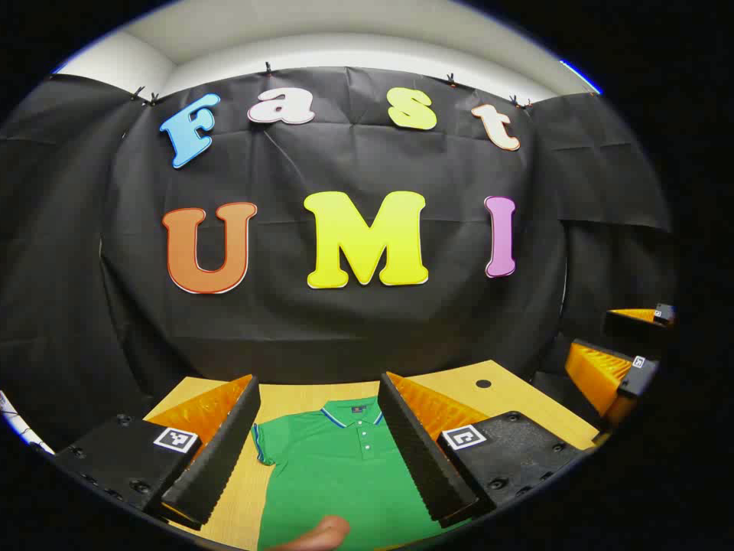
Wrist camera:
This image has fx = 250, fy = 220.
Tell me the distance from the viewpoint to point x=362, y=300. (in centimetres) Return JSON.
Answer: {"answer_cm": 63.8}
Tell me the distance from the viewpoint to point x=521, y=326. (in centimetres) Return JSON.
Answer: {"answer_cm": 77.0}
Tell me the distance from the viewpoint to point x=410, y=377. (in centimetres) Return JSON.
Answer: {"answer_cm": 70.5}
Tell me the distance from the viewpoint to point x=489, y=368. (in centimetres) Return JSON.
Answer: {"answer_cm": 73.6}
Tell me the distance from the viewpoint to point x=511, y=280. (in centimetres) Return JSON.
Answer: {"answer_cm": 74.2}
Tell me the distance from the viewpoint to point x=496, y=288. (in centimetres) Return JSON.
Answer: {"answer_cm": 73.0}
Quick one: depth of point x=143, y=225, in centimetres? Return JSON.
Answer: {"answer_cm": 46.8}
